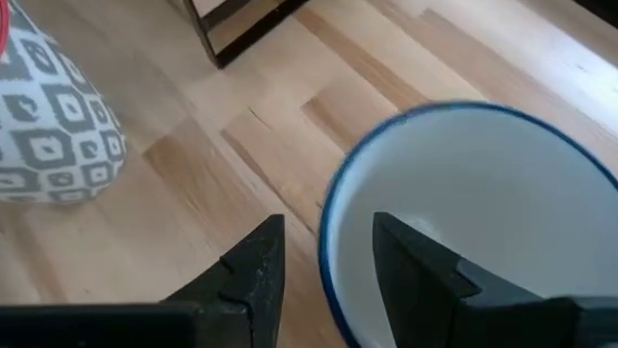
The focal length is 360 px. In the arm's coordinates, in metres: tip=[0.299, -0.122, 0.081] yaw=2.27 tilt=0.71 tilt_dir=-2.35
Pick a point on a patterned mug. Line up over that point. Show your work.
Patterned mug: at (29, 138)
Spot straight below the gripper: (330, 259)
Error right in the picture ≈ -0.115 m
Error up in the picture ≈ 0.038 m
Picture right, in the arm's axes = (cos(yaw), sin(yaw)) = (cos(2.27), sin(2.27)) = (-0.644, 0.765)
Picture up, in the arm's axes = (-sin(yaw), cos(yaw)) = (-0.765, -0.644)
Move = error right * picture right + error up * picture up = -0.115 * (-0.644, 0.765) + 0.038 * (-0.765, -0.644) = (0.045, -0.112) m
New position = tip + move = (0.299, -0.122) + (0.045, -0.112) = (0.344, -0.234) m
Length of the move = sqrt(0.045^2 + (-0.112)^2) = 0.121 m
Lined up before the move (within 0.02 m)? 0.121 >= 0.02, so no
